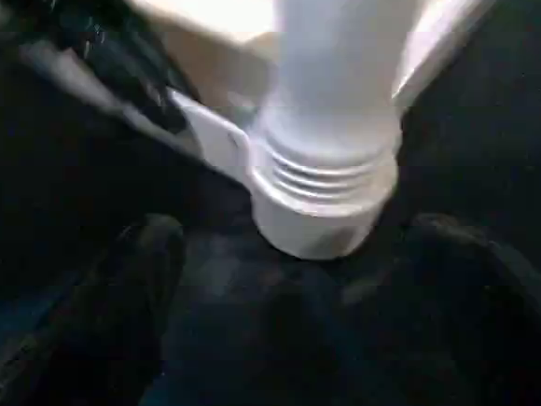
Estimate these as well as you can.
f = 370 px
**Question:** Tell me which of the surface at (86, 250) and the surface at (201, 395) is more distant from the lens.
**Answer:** surface at (86, 250)

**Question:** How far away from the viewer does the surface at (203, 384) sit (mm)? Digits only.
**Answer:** 162

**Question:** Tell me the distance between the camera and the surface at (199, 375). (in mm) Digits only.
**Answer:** 164

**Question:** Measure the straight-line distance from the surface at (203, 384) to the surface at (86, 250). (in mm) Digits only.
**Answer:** 97

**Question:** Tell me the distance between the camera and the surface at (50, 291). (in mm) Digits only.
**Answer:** 186

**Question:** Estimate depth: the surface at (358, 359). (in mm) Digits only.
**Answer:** 167

